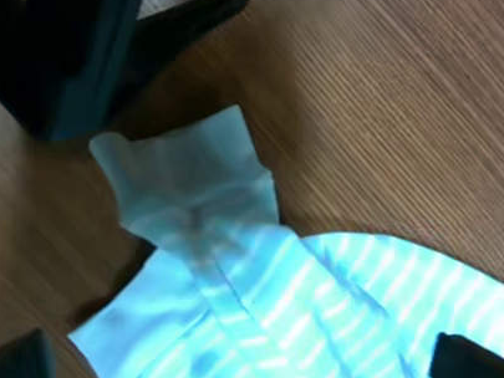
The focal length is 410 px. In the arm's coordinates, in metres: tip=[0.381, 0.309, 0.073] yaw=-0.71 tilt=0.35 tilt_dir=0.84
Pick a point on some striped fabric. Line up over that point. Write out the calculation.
Striped fabric: pixel (270, 327)
Spot straight below the gripper: (250, 285)
Offset right in the picture ≈ 0.008 m
Offset up in the picture ≈ -0.017 m
Picture right, in the arm's axes = (cos(yaw), sin(yaw)) = (cos(-0.71), sin(-0.71)) = (0.758, -0.652)
Picture up, in the arm's axes = (-sin(yaw), cos(yaw)) = (0.652, 0.758)
Move = offset right · picture right + offset up · picture up = 0.008 · (0.758, -0.652) + (-0.017) · (0.652, 0.758) = (-0.005, -0.018) m
Target = tip + move = (0.381, 0.309) + (-0.005, -0.018) = (0.376, 0.291) m
Distance to move = √((-0.005)² + (-0.018)²) = 0.019 m
Lined up before the move (within 0.02 m)? 0.019 < 0.02, so yes
